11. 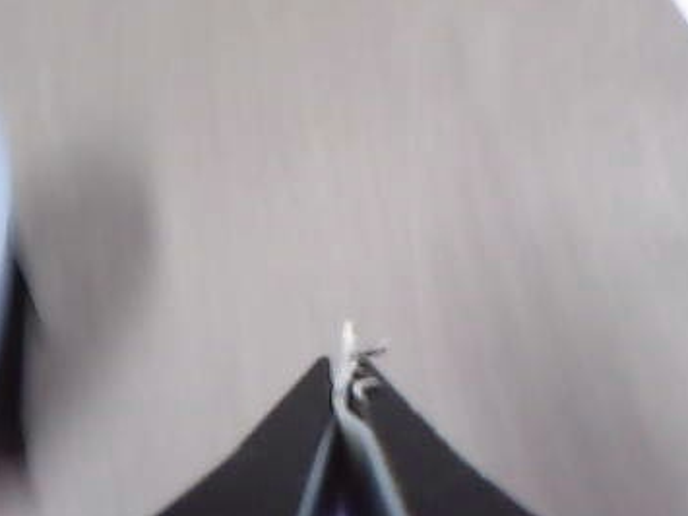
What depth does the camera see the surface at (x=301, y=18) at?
Roughly 73.0 cm.
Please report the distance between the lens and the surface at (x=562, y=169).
64.0 cm.
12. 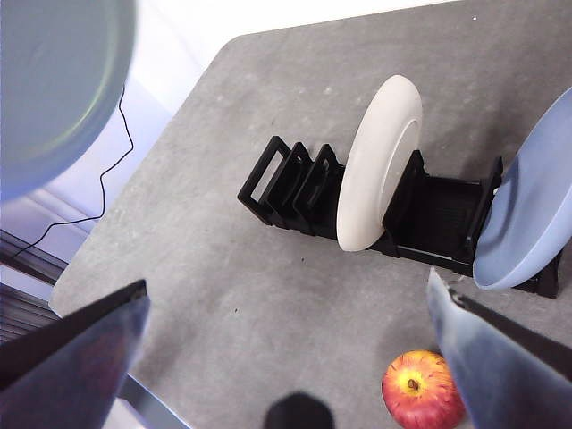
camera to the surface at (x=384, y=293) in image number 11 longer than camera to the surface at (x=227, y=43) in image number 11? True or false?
False
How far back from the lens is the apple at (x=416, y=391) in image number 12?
About 35.3 cm from the camera.
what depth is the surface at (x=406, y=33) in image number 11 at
Approximately 72.5 cm.
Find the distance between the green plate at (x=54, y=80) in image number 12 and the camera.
That's 20.7 cm.
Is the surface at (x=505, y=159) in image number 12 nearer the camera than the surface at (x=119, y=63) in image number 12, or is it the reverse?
The surface at (x=119, y=63) in image number 12 is closest.
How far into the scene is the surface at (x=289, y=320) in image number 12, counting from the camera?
52.7 cm, roughly.
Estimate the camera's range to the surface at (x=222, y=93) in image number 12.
Estimated at 94.5 cm.
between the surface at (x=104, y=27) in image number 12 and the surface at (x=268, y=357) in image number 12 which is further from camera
Farther: the surface at (x=268, y=357) in image number 12
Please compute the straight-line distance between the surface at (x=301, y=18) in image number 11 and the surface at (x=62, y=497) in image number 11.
Close to 43.1 cm.
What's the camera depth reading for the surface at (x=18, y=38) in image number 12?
Somewhere near 19.3 cm.
